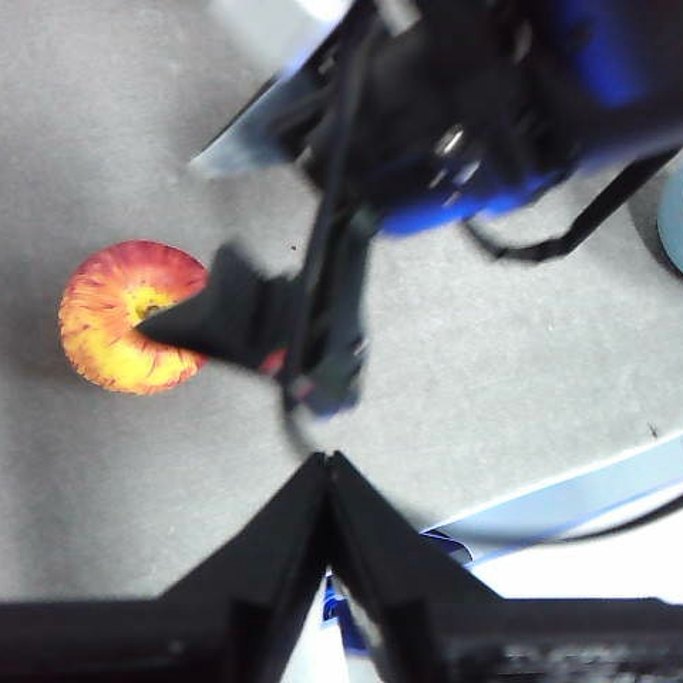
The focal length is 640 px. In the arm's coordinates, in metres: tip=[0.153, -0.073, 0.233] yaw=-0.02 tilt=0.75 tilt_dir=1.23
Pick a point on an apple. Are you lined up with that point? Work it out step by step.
Apple: pixel (134, 278)
Where the gripper would land if lowered vertically: (201, 548)
Offset right in the picture ≈ -0.044 m
Offset up in the picture ≈ 0.113 m
Picture right, in the arm's axes = (cos(yaw), sin(yaw)) = (cos(-0.02), sin(-0.02)) = (1.000, -0.020)
Picture up, in the arm's axes = (-sin(yaw), cos(yaw)) = (0.020, 1.000)
Move = offset right · picture right + offset up · picture up = -0.044 · (1.000, -0.020) + 0.113 · (0.020, 1.000) = (-0.042, 0.114) m
Target = tip + move = (0.153, -0.073) + (-0.042, 0.114) = (0.111, 0.041) m
Length of the move = √((-0.042)² + 0.114²) = 0.121 m
Lined up (within 0.02 m)? 0.121 ≥ 0.02, so no
